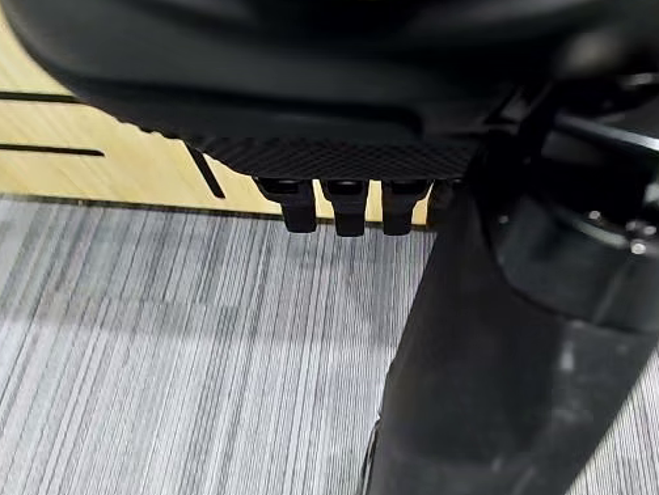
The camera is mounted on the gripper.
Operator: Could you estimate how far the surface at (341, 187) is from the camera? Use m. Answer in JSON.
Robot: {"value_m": 0.142}
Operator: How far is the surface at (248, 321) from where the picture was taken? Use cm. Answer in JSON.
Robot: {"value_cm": 62.1}
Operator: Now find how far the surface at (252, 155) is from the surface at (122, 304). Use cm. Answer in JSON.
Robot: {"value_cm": 65.4}
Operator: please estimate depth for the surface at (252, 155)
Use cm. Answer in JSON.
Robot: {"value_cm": 8.1}
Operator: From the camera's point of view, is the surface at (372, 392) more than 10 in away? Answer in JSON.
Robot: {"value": true}
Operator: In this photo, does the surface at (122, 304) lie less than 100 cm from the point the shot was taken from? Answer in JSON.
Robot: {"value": true}
